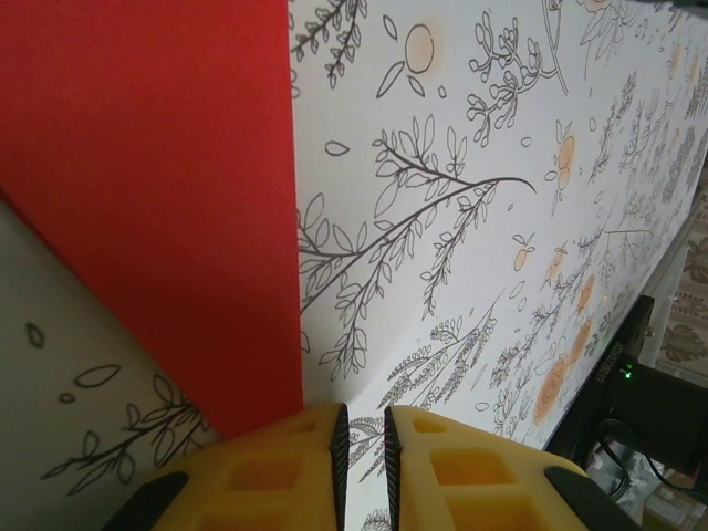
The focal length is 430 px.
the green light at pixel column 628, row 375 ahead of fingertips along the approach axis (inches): 7.2
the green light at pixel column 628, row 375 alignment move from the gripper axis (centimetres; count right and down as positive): 20.0, 14.1
